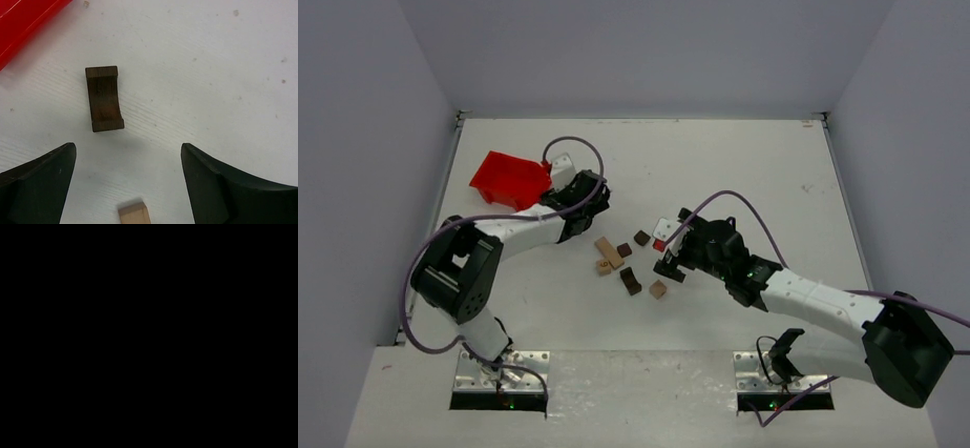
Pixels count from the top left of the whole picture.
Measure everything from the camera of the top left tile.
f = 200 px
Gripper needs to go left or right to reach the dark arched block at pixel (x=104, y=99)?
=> left
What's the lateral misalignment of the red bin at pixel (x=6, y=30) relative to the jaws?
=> 97 millimetres left
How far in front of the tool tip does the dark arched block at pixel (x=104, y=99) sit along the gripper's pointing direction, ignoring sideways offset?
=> approx. 70 millimetres
